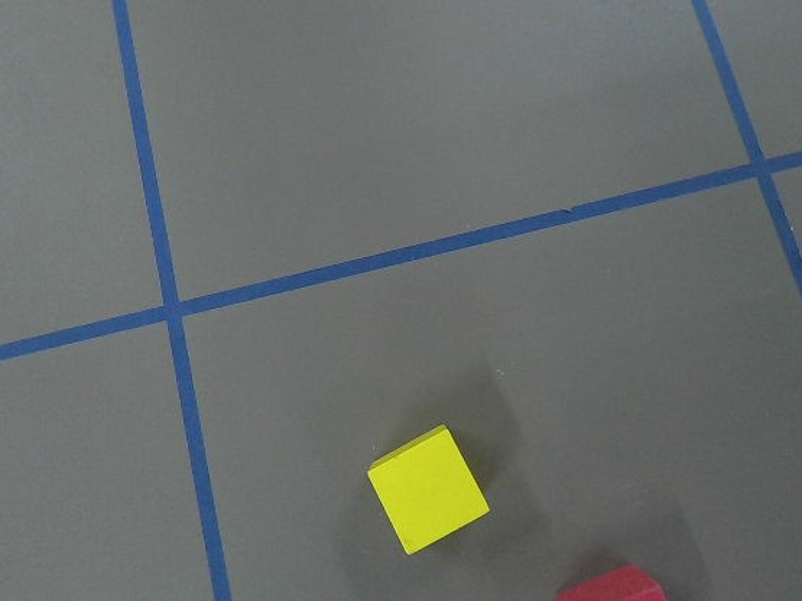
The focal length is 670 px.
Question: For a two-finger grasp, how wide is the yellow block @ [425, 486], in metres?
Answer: 0.050

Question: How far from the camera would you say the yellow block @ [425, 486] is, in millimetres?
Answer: 361

